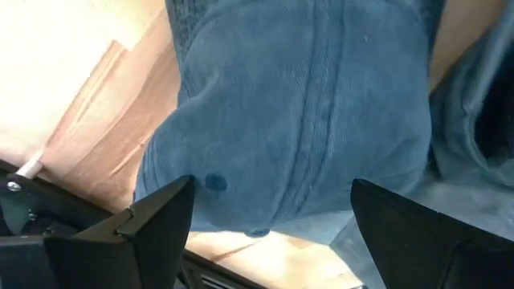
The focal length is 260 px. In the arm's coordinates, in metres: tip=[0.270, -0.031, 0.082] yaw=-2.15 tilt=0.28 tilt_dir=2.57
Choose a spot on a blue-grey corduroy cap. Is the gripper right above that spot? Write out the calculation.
Blue-grey corduroy cap: pixel (305, 120)
Spot straight below the gripper: (282, 191)
Offset right in the picture ≈ 0.008 m
Offset up in the picture ≈ 0.029 m
Picture right, in the arm's axes = (cos(yaw), sin(yaw)) = (cos(-2.15), sin(-2.15)) = (-0.547, -0.837)
Picture up, in the arm's axes = (-sin(yaw), cos(yaw)) = (0.837, -0.547)
Move = offset right × picture right + offset up × picture up = 0.008 × (-0.547, -0.837) + 0.029 × (0.837, -0.547) = (0.020, -0.023) m
New position = tip + move = (0.270, -0.031) + (0.020, -0.023) = (0.290, -0.054) m
Length of the move = √(0.020² + (-0.023)²) = 0.030 m
Lined up (within 0.02 m)? 0.030 ≥ 0.02, so no
